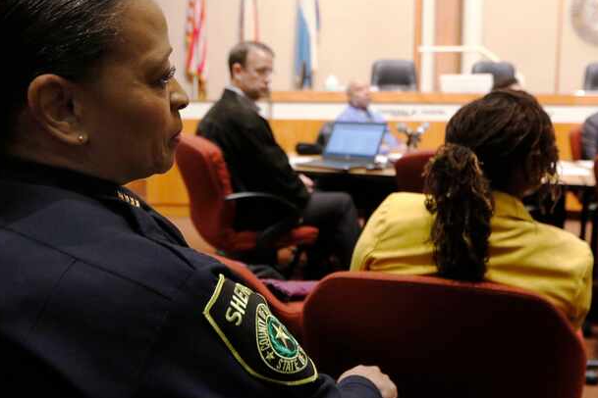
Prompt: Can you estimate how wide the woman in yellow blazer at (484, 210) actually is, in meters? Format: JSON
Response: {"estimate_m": 0.464}

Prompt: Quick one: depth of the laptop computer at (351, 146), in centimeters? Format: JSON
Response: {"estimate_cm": 390.0}

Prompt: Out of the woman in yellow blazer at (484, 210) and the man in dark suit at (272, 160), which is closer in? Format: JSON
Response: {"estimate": "woman in yellow blazer"}

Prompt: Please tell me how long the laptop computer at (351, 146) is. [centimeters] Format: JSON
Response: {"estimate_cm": 45.1}

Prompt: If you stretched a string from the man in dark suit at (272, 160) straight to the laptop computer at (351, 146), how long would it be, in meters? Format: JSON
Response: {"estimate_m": 0.565}

